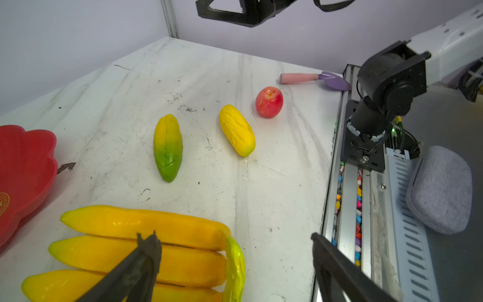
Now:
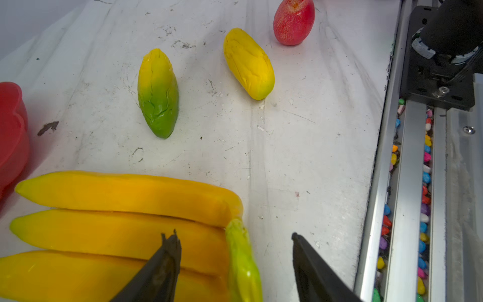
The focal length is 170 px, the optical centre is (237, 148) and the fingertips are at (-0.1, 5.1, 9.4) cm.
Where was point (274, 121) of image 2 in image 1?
[255, 173]
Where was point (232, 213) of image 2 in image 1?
[226, 235]
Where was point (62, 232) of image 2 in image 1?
[91, 254]
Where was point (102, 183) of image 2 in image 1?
[127, 215]
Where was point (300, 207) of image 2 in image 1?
[272, 239]
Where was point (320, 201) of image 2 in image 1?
[287, 235]
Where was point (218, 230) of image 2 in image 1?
[214, 252]
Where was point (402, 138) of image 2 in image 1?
[343, 189]
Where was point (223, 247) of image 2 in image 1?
[218, 264]
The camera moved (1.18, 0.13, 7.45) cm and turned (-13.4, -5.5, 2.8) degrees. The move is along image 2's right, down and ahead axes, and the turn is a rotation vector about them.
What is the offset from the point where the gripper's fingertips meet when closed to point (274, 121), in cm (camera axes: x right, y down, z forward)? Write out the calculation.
Match in image 1: (255, 173)
Lens distortion: small, but non-square pixels can throw off triangulation
Depth by eye ≈ 22.4 cm
Right of the camera ≈ 4.9 cm
Down from the camera ≈ -3.3 cm
From the fingertips = (right, down, depth) − fingertips = (4.9, -3.3, 22.4) − (-0.1, 5.1, 9.4) = (5.0, -8.4, 13.0) cm
Would the fingertips close on that exact spot? no
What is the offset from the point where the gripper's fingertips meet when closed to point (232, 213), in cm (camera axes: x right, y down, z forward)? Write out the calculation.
Match in image 1: (226, 235)
Lens distortion: small, but non-square pixels can throw off triangulation
Depth by eye ≈ 12.2 cm
Right of the camera ≈ -0.4 cm
Down from the camera ≈ 4.3 cm
From the fingertips = (right, down, depth) − fingertips = (-0.4, 4.3, 12.2) − (-0.1, 5.1, 9.4) = (-0.3, -0.8, 2.8) cm
Would the fingertips close on that exact spot? no
